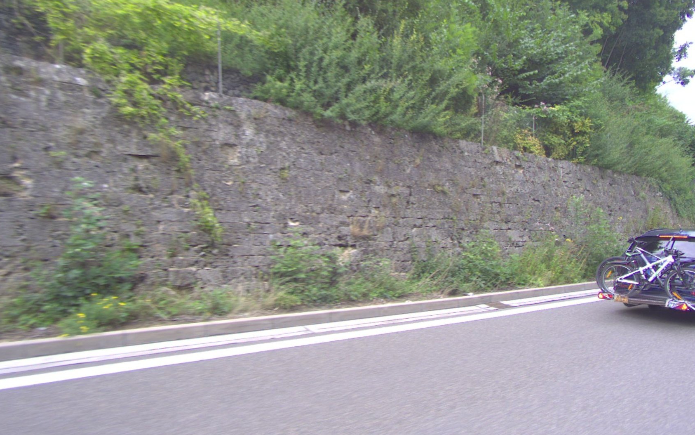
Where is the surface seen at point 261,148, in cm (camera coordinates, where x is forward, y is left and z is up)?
(780, 167, 128)

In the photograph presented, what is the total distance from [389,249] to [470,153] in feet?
14.1

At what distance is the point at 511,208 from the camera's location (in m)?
11.9

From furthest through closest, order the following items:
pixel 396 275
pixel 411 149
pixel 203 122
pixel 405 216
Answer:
pixel 411 149, pixel 405 216, pixel 396 275, pixel 203 122

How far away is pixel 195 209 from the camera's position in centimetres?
681

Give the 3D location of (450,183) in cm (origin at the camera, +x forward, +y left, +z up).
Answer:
(1069, -267, 84)

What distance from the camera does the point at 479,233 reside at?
10.1 metres

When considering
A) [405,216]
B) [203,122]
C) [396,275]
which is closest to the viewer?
[203,122]

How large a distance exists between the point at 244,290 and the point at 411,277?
12.3 feet

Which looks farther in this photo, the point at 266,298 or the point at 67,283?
the point at 266,298

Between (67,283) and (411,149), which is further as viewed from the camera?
(411,149)

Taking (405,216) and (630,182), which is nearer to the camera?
(405,216)

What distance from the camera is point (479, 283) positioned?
9.41 metres

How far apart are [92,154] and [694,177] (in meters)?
30.6

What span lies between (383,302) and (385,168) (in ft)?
11.1

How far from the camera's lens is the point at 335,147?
8.85 metres

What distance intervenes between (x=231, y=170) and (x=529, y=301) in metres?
6.53

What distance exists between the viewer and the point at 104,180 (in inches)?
242

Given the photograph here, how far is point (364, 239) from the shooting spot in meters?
8.59

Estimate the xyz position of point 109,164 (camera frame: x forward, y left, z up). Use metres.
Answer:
(6.26, 3.74, 0.81)

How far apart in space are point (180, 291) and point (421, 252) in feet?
17.6

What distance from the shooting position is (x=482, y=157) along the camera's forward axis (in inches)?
462

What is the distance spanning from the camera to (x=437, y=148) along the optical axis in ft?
35.1
